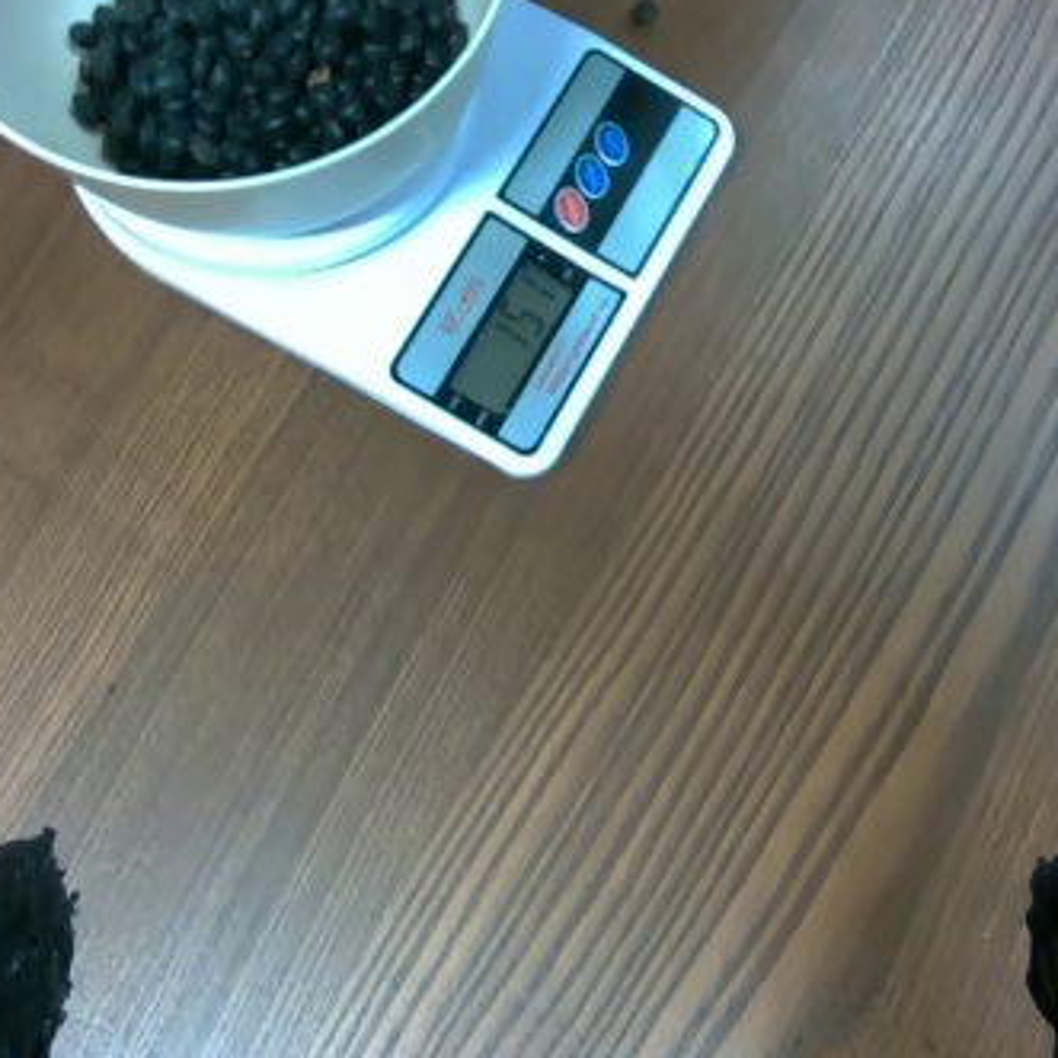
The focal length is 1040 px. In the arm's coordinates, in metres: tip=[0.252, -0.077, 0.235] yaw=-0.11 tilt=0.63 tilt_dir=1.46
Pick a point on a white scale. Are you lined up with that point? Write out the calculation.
White scale: at (461, 305)
Going straight down, the gripper lands at: (568, 769)
Offset right in the picture ≈ -0.038 m
Offset up in the picture ≈ 0.152 m
Picture right, in the arm's axes = (cos(yaw), sin(yaw)) = (cos(-0.11), sin(-0.11)) = (0.994, -0.110)
Picture up, in the arm's axes = (-sin(yaw), cos(yaw)) = (0.110, 0.994)
Move = offset right × picture right + offset up × picture up = -0.038 × (0.994, -0.110) + 0.152 × (0.110, 0.994) = (-0.021, 0.155) m
Target = tip + move = (0.252, -0.077) + (-0.021, 0.155) = (0.231, 0.078) m
Distance to move = √((-0.021)² + 0.155²) = 0.156 m
Lined up (within 0.02 m)? 0.156 ≥ 0.02, so no
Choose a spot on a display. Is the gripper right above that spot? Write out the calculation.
Display: at (519, 327)
Going straight down, the gripper lands at: (568, 769)
Offset right in the picture ≈ -0.019 m
Offset up in the picture ≈ 0.146 m
Picture right, in the arm's axes = (cos(yaw), sin(yaw)) = (cos(-0.11), sin(-0.11)) = (0.994, -0.110)
Picture up, in the arm's axes = (-sin(yaw), cos(yaw)) = (0.110, 0.994)
Move = offset right × picture right + offset up × picture up = -0.019 × (0.994, -0.110) + 0.146 × (0.110, 0.994) = (-0.003, 0.147) m
Target = tip + move = (0.252, -0.077) + (-0.003, 0.147) = (0.249, 0.070) m
Distance to move = √((-0.003)² + 0.147²) = 0.147 m
Lined up (within 0.02 m)? 0.147 ≥ 0.02, so no
